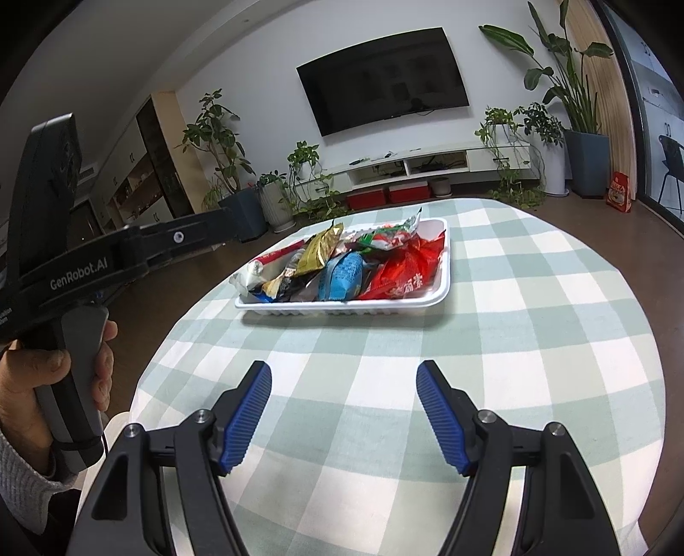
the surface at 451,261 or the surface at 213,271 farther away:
the surface at 213,271
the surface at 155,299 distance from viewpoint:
2.26 m
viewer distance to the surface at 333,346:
0.26 m
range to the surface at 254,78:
1.72 m
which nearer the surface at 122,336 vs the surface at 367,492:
the surface at 367,492
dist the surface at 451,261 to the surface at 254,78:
2.62 m
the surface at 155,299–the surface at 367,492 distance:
2.92 m
